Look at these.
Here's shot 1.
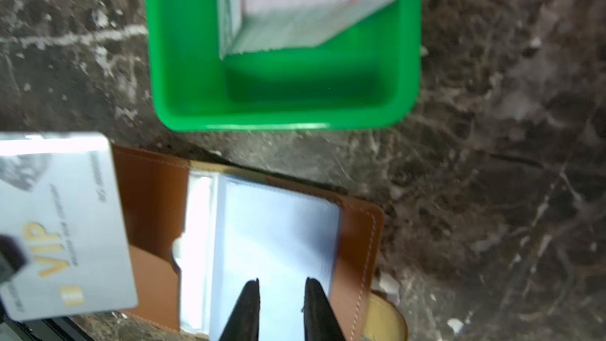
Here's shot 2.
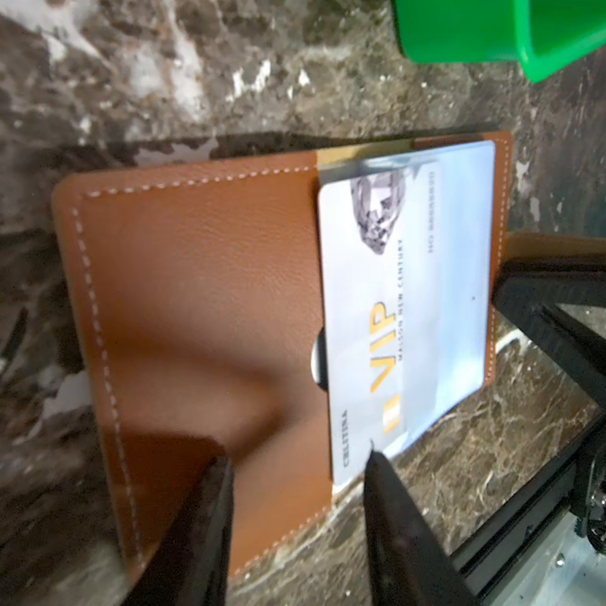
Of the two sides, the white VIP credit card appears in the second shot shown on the right.
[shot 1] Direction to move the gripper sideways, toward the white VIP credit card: left.
